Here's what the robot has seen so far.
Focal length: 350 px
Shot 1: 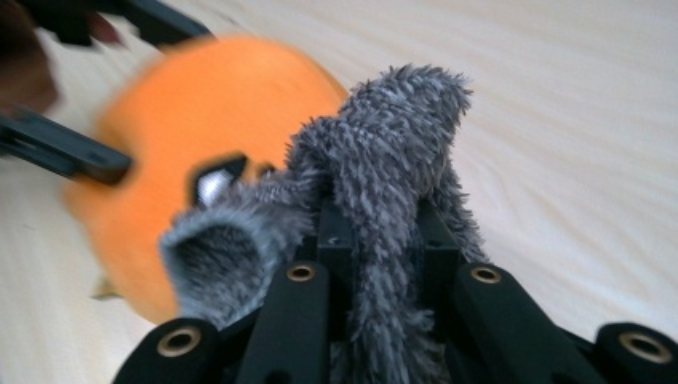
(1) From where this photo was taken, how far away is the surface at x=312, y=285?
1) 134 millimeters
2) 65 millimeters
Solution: 2) 65 millimeters
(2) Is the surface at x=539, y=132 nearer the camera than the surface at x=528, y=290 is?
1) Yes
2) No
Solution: 2) No
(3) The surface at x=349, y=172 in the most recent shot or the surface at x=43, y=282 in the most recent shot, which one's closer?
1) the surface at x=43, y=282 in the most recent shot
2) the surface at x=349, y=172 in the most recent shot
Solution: 2) the surface at x=349, y=172 in the most recent shot
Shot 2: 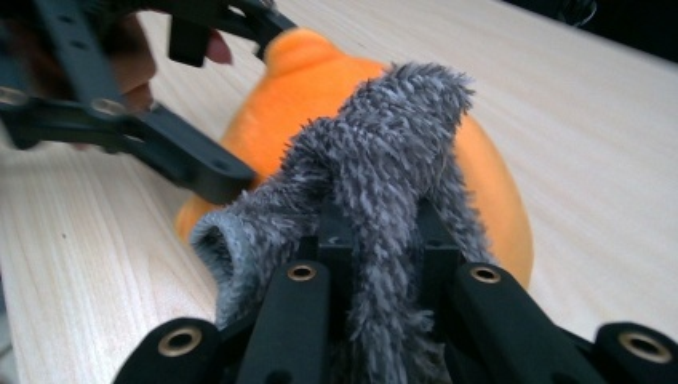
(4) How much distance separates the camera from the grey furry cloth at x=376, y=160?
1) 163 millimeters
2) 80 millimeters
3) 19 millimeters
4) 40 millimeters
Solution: 2) 80 millimeters
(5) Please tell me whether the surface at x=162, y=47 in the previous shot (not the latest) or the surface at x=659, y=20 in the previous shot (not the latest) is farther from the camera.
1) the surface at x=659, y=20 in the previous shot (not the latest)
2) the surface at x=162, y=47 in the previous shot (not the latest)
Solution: 1) the surface at x=659, y=20 in the previous shot (not the latest)
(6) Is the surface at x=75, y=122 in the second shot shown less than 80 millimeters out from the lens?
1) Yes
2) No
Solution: 2) No
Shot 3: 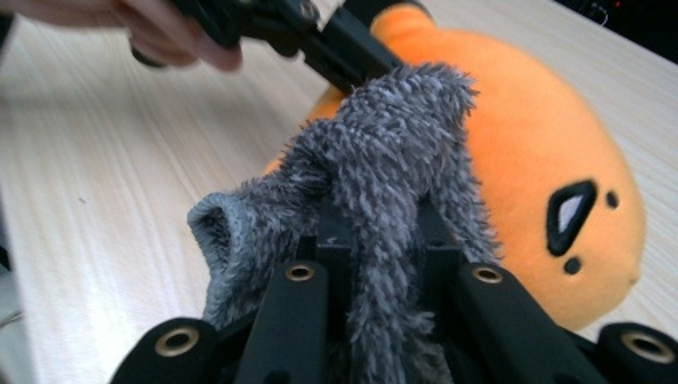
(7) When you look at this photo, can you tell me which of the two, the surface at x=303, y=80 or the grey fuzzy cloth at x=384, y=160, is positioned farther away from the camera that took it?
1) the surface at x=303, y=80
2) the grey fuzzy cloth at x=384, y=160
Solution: 1) the surface at x=303, y=80
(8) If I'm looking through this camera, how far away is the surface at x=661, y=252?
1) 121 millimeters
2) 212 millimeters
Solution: 2) 212 millimeters
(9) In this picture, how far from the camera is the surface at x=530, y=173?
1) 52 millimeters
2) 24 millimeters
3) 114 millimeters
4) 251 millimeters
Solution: 3) 114 millimeters
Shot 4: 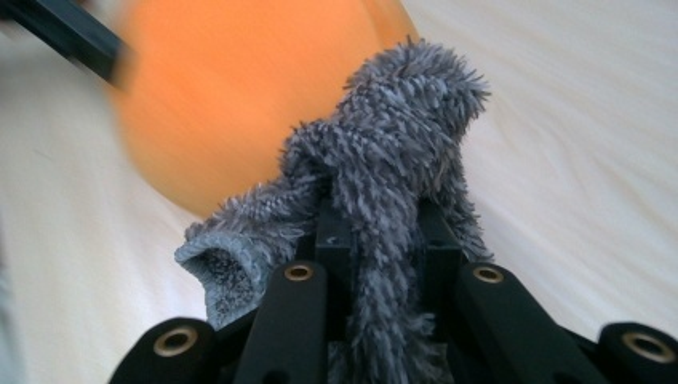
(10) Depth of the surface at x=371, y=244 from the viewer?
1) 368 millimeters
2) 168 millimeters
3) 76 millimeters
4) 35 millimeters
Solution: 3) 76 millimeters
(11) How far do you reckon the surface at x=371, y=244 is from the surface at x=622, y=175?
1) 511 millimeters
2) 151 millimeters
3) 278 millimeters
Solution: 2) 151 millimeters
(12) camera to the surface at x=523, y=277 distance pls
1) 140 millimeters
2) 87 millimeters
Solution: 1) 140 millimeters
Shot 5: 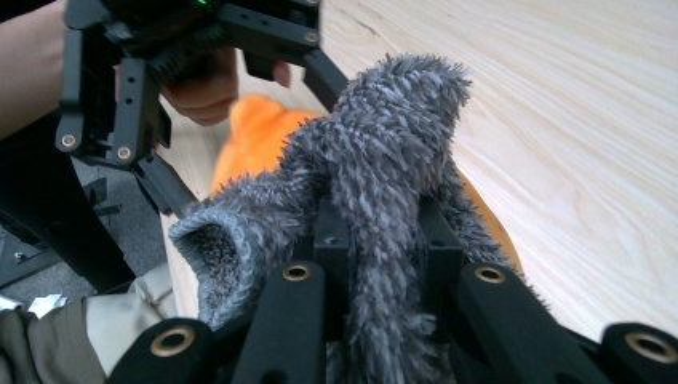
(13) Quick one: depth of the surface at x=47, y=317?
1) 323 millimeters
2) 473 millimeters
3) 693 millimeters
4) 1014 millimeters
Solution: 1) 323 millimeters
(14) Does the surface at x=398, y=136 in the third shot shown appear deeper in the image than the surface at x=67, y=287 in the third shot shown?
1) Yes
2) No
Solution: 2) No
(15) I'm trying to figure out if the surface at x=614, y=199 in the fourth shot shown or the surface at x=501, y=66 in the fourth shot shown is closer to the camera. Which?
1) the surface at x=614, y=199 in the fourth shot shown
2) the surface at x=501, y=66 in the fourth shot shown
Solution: 1) the surface at x=614, y=199 in the fourth shot shown
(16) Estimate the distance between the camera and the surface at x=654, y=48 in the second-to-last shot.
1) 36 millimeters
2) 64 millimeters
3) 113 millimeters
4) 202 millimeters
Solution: 4) 202 millimeters
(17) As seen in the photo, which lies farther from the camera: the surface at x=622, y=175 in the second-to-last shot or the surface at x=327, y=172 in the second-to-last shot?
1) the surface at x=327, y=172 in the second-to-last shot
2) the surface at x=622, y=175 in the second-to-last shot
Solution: 2) the surface at x=622, y=175 in the second-to-last shot
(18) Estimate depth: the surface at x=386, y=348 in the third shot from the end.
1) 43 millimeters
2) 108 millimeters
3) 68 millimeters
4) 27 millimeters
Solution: 3) 68 millimeters
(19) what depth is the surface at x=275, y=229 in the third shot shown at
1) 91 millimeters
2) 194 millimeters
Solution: 1) 91 millimeters
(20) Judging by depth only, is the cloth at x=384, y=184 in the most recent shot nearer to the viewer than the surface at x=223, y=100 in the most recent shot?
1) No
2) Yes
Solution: 2) Yes
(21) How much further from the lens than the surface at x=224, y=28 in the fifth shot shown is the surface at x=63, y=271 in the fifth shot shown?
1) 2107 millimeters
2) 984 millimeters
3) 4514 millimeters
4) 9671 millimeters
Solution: 2) 984 millimeters
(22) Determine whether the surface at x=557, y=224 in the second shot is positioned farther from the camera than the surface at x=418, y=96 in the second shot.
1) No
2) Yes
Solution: 2) Yes
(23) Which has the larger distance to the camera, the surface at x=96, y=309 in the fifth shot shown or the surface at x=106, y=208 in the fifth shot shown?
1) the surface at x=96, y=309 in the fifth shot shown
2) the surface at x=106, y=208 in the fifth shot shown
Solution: 2) the surface at x=106, y=208 in the fifth shot shown
